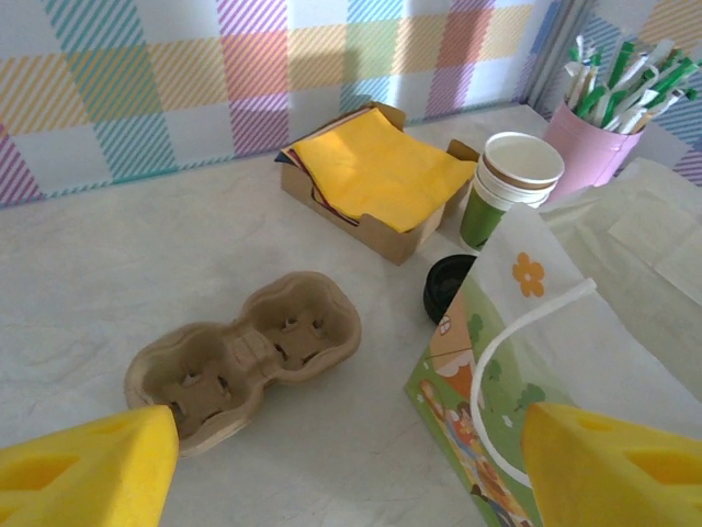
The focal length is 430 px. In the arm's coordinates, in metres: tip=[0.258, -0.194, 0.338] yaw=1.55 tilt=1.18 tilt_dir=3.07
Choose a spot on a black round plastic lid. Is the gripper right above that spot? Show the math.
Black round plastic lid: pixel (444, 288)
Where the gripper would land: below the picture
Gap right in the picture ≈ 0.144 m
Gap up in the picture ≈ 0.265 m
Picture right, in the arm's axes = (cos(yaw), sin(yaw)) = (cos(1.55), sin(1.55)) = (0.021, 1.000)
Picture up, in the arm's axes = (-sin(yaw), cos(yaw)) = (-1.000, 0.021)
Move = gap right × picture right + gap up × picture up = 0.144 × (0.021, 1.000) + 0.265 × (-1.000, 0.021) = (-0.262, 0.150) m
New position = tip + move = (0.258, -0.194) + (-0.262, 0.150) = (-0.004, -0.044) m
Length of the move = √((-0.262)² + 0.150²) = 0.302 m
Lined up (within 0.02 m)? 0.302 ≥ 0.02, so no
